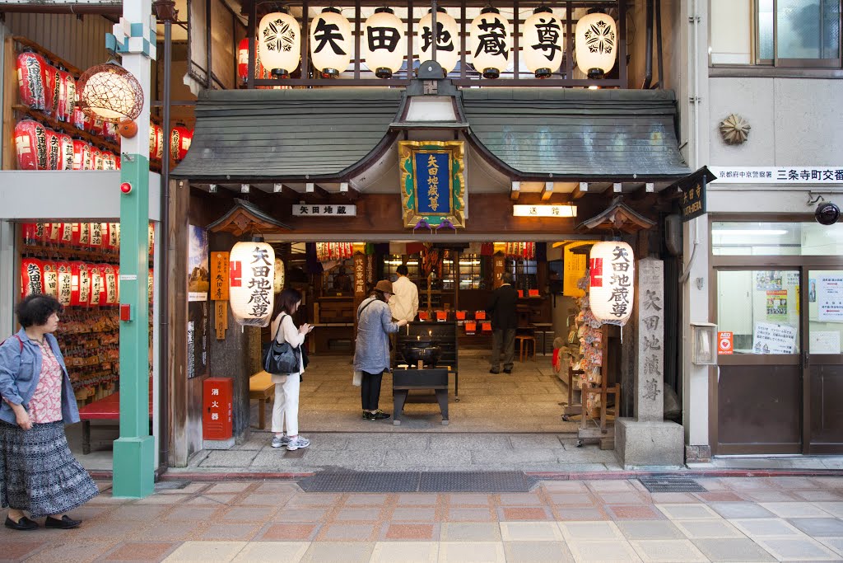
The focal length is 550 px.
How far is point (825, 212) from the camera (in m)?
7.262
